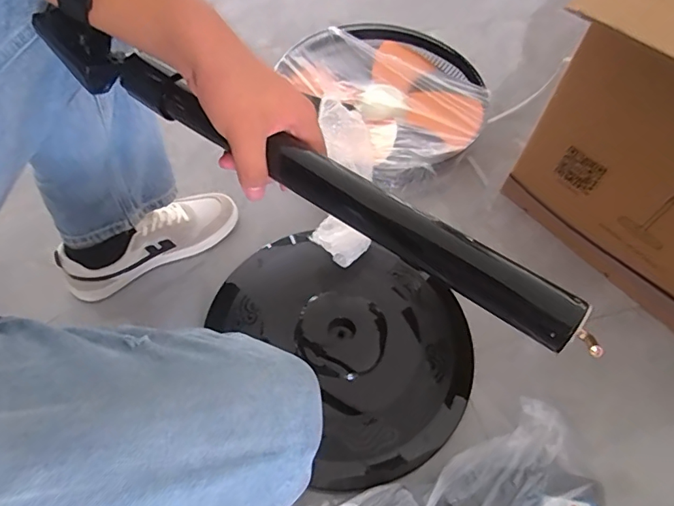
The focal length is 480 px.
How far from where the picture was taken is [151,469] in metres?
0.344

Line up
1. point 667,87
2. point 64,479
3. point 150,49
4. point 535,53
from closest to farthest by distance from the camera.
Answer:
point 64,479, point 150,49, point 667,87, point 535,53

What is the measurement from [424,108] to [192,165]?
44.8cm

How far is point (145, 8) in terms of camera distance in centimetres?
34.2

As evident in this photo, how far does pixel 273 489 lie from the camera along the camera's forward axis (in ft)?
1.350

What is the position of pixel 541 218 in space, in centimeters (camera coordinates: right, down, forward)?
(36.5, -6.2, 86.1)

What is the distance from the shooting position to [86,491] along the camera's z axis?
0.320m

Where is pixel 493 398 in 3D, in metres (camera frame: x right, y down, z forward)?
(0.226, 0.210, 0.695)

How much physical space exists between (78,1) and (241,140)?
5.93 inches

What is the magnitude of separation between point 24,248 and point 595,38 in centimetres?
87.3

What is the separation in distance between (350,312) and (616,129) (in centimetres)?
44.5

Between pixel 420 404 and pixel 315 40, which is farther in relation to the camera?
pixel 315 40

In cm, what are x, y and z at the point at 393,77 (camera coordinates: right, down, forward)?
(11.3, -35.0, 96.1)

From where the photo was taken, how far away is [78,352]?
384 mm

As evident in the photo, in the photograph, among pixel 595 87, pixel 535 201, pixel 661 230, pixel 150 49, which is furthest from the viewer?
pixel 535 201

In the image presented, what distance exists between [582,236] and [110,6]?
75.5 centimetres

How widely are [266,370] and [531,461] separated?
0.347m

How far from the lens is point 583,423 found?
2.210 feet

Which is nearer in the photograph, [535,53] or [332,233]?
[332,233]

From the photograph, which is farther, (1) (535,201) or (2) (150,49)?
(1) (535,201)

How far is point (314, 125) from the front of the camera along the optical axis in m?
0.388

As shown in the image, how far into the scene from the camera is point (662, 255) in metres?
0.718

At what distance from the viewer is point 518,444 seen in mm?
588
